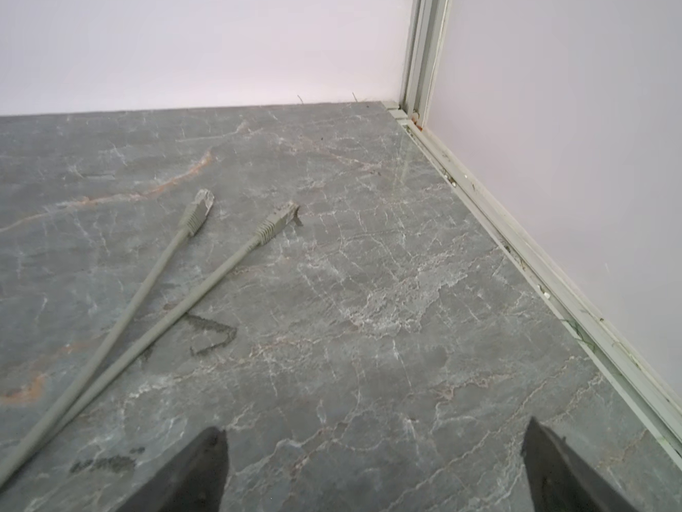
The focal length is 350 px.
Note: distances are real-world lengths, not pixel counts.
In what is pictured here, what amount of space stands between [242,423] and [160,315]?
0.280 ft

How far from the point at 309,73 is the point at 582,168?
0.34 meters

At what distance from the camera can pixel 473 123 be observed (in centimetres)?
40.1

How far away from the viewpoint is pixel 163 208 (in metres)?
0.29

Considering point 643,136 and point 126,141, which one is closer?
point 643,136

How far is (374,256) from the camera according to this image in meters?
0.26

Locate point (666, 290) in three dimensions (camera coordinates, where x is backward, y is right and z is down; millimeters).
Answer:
(-227, 235, 23)

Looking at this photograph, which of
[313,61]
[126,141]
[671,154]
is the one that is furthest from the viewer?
[313,61]

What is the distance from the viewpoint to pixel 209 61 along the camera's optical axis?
1.362 ft

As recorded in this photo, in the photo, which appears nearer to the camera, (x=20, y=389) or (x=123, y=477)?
(x=123, y=477)

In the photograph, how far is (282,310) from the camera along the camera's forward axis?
0.744ft

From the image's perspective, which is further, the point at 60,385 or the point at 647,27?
the point at 647,27

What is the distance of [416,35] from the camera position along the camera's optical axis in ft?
1.44

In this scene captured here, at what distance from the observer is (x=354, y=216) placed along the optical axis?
0.29 metres

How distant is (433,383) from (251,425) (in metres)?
0.10

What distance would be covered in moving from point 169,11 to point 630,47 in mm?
427

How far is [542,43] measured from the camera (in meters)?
0.29

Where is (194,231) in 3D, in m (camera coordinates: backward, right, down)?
(-0.265, -0.105, -0.017)

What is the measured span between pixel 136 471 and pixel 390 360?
13.0 cm

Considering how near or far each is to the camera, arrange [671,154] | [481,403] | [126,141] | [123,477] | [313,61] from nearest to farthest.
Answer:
[123,477]
[481,403]
[671,154]
[126,141]
[313,61]

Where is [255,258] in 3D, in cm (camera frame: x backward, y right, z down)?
(-25.7, -5.9, 0.1)

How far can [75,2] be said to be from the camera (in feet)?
1.17

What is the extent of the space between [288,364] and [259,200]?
14.9 centimetres
